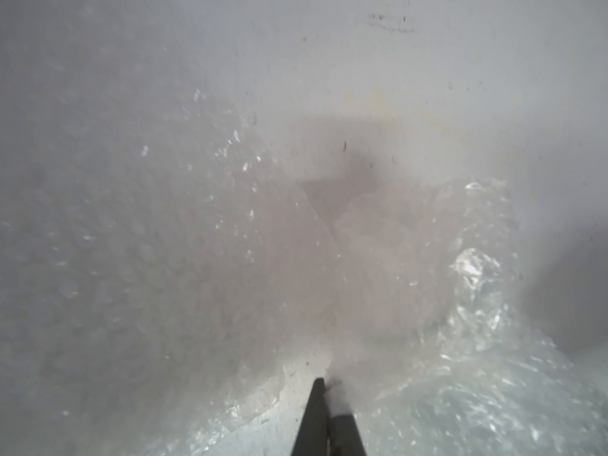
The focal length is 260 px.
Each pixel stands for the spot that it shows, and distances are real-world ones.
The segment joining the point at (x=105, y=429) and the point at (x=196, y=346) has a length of 5 cm.
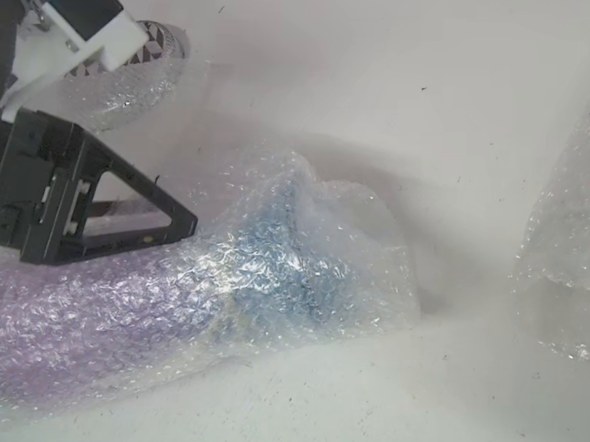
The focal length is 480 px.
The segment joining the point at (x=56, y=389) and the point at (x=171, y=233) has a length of 12 cm.
